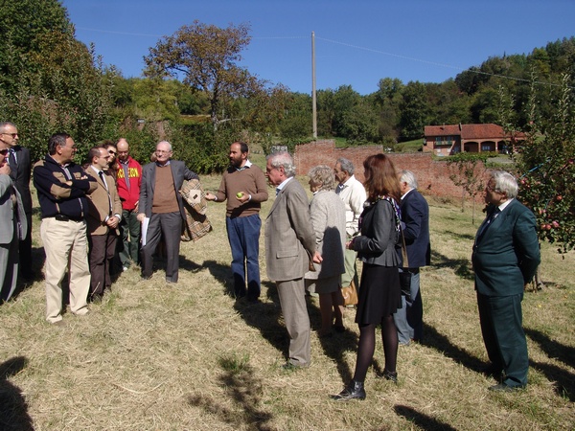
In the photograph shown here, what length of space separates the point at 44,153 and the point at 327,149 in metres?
23.2

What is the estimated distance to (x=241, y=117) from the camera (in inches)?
806

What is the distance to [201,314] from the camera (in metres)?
5.62

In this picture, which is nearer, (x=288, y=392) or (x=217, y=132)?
(x=288, y=392)

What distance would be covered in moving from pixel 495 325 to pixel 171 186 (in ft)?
14.1

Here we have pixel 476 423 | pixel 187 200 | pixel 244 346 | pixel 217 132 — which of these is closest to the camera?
pixel 476 423

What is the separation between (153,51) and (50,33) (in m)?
7.85

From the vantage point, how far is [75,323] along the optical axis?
5.11 meters

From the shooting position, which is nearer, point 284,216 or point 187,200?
point 284,216

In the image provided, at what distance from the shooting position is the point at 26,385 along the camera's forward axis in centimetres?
394

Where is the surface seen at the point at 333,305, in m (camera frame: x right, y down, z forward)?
(0.53, 1.03, 5.34)

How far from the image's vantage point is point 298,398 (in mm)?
3906

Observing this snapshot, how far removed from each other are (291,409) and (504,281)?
7.01ft

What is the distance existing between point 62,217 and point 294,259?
8.48ft

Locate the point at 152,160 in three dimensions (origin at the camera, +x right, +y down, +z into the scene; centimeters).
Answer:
(-195, -80, 676)

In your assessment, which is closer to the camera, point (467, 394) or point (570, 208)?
point (467, 394)

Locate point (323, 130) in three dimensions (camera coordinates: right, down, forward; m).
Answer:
(5.82, -13.74, 75.50)

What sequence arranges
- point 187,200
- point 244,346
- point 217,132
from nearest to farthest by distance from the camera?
point 244,346 < point 187,200 < point 217,132

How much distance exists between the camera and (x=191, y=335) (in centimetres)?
504

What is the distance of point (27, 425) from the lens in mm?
3461

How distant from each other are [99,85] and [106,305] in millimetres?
5080

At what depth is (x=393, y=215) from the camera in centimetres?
383

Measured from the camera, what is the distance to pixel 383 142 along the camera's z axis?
63469 mm
